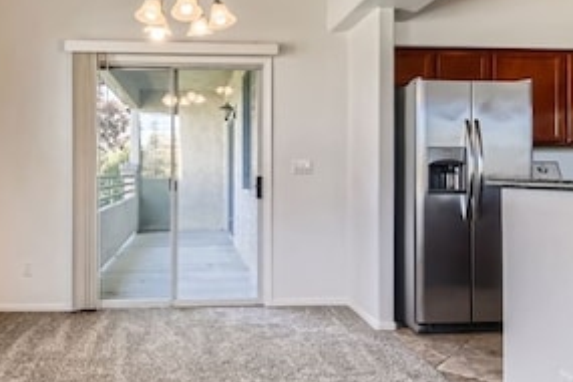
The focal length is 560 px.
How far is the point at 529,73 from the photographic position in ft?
15.7

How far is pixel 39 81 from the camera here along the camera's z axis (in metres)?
4.39

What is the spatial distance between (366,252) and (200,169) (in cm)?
156

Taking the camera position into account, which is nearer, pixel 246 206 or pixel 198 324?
pixel 198 324

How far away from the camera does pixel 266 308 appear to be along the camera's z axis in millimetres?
4705

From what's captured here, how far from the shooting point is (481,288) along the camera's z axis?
4301 mm

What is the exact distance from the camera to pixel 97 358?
3360mm

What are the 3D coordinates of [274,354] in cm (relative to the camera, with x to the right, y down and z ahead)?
(-9, 103, 357)

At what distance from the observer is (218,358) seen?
3463 mm

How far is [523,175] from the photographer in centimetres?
433

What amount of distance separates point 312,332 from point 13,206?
259cm

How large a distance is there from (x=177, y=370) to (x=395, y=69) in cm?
280

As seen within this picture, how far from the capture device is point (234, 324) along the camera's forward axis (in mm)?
4216

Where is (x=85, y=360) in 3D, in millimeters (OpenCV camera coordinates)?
(-1228, 1027, 3314)

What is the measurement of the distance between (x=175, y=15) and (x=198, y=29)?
273mm

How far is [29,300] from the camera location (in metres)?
4.43

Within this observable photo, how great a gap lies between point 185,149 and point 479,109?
232cm

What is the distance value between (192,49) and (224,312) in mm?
2142

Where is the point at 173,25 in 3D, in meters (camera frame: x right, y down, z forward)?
(-0.94, -1.36, 4.50)
